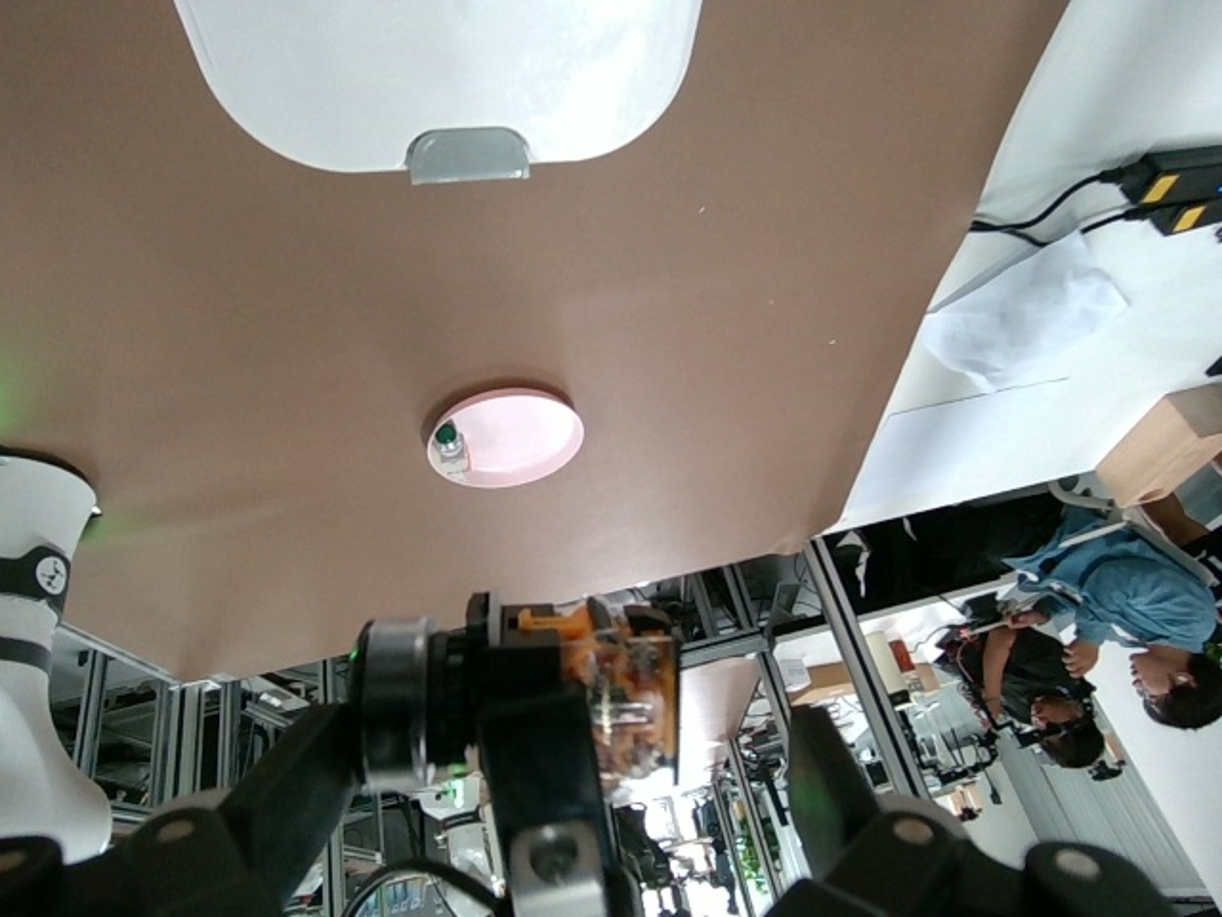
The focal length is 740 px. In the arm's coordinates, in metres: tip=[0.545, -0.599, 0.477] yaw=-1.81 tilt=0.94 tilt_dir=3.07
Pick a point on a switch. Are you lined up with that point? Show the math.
Switch: pixel (623, 696)
Going straight down, the gripper lands at: (570, 746)
Gap right in the image ≈ 0.014 m
Gap up in the image ≈ 0.003 m
Image right, in the arm's axes = (cos(yaw), sin(yaw)) = (cos(-1.81), sin(-1.81)) = (-0.237, -0.972)
Image up, in the arm's axes = (-sin(yaw), cos(yaw)) = (0.972, -0.237)
Move = gap right * image right + gap up * image up = 0.014 * (-0.237, -0.972) + 0.003 * (0.972, -0.237) = (0.000, -0.014) m
Target = tip + move = (0.545, -0.599) + (0.000, -0.014) = (0.545, -0.613) m
Distance to move = sqrt(0.000^2 + (-0.014)^2) = 0.014 m
Lined up (within 0.02 m)? 0.014 < 0.02, so yes
